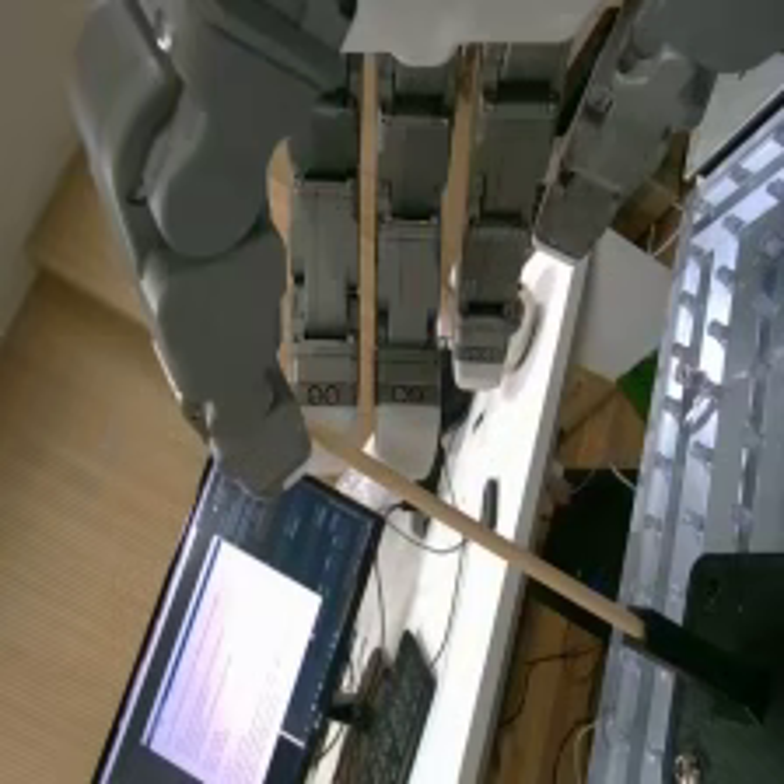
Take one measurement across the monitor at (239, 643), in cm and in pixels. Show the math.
Real size ≈ 32.8 cm
Edge pixels: (154, 612), (338, 679)
Apparent size = √((338 - 154)² + (679 - 612)²) = 196 px
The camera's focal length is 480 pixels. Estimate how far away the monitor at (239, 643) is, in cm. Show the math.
Depth = focal length · real size / apparent size = 480 · 32.8 / 196 = 80.3 cm
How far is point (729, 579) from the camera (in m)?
0.176
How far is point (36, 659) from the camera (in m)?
2.201
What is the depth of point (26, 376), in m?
2.400
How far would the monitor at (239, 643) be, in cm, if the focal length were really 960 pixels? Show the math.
Depth = focal length · real size / apparent size = 960 · 32.8 / 196 = 160.7 cm
